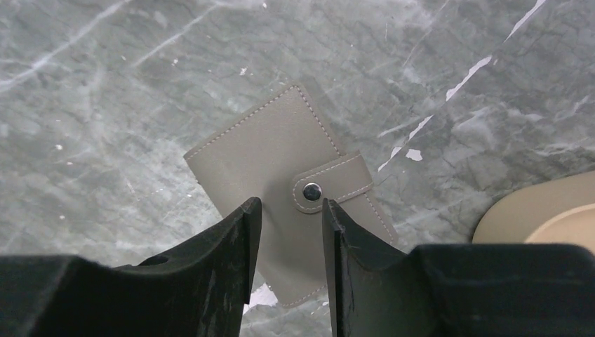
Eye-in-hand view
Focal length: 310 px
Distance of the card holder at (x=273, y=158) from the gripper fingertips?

34 mm

